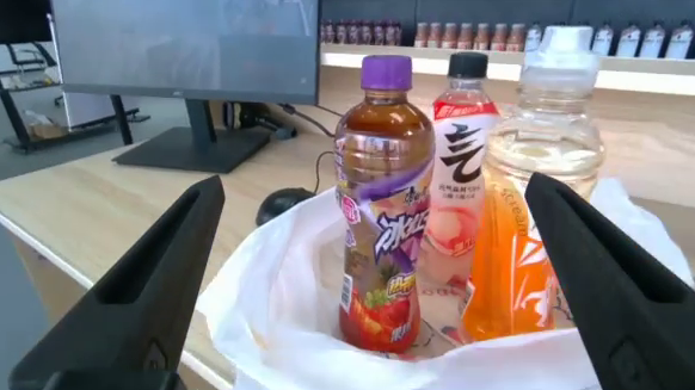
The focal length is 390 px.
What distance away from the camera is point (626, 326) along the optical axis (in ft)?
0.253

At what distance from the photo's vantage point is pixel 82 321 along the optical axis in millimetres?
69

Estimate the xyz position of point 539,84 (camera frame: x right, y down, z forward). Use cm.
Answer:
(10.8, -6.3, 22.2)

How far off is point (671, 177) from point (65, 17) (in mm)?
976

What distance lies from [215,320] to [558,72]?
0.256m

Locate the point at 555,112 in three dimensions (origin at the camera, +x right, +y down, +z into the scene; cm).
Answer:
(11.8, -4.7, 22.2)

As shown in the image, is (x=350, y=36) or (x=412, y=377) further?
(x=350, y=36)

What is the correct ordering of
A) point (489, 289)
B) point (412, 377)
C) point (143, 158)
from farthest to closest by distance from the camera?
1. point (143, 158)
2. point (489, 289)
3. point (412, 377)

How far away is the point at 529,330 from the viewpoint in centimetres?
27.3

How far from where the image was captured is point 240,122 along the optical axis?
0.837m

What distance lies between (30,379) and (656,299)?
11.3 centimetres

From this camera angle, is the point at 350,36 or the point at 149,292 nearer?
the point at 149,292

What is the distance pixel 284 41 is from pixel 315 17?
0.061 m

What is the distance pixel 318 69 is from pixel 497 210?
44.0 cm

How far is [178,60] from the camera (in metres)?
0.661

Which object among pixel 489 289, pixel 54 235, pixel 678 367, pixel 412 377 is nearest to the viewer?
pixel 678 367

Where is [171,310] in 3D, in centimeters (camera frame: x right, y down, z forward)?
(-3.7, 2.5, 8.3)

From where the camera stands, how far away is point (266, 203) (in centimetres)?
50.6

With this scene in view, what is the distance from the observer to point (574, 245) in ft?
0.322

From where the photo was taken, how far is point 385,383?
229 mm

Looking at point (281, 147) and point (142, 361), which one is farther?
point (281, 147)

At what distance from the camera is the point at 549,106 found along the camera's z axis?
22.3 centimetres

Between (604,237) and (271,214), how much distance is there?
43.0cm
